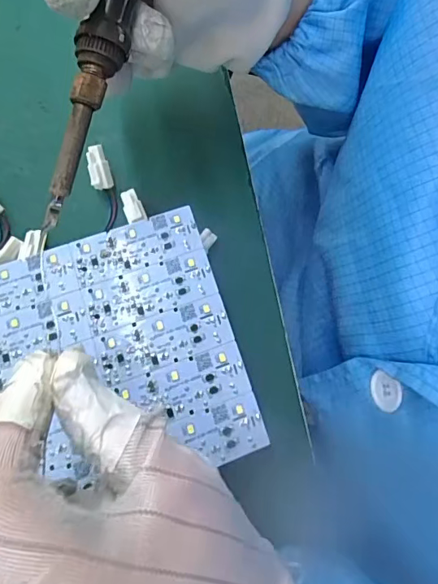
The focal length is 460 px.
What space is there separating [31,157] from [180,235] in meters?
0.113

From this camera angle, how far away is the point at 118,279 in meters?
0.235

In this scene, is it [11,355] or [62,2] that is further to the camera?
[11,355]

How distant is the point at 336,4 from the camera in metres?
0.202

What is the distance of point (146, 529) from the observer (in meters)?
0.144

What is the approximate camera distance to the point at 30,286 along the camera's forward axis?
232 mm

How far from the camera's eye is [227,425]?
232mm

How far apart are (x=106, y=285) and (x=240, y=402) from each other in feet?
0.279

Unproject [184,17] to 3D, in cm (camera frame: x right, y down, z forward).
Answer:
(-1.7, -13.2, 19.7)

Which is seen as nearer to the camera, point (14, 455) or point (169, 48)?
point (14, 455)

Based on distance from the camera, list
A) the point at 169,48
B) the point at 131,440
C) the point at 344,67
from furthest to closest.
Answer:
the point at 344,67
the point at 169,48
the point at 131,440

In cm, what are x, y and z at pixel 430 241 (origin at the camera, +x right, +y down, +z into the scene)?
(9.8, -2.6, 21.1)

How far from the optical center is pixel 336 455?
0.269 m

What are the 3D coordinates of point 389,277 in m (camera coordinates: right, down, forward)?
(0.084, -0.010, 0.228)

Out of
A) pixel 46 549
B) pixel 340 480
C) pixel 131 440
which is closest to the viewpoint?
pixel 46 549

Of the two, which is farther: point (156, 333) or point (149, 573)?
point (156, 333)

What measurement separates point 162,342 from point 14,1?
0.873 ft

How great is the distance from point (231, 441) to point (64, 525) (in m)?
0.107

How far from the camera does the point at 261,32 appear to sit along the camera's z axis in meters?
0.213

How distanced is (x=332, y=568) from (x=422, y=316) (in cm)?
11.0

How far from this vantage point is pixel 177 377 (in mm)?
233

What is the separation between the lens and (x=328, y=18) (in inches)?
8.09

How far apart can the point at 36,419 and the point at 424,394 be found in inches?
6.10
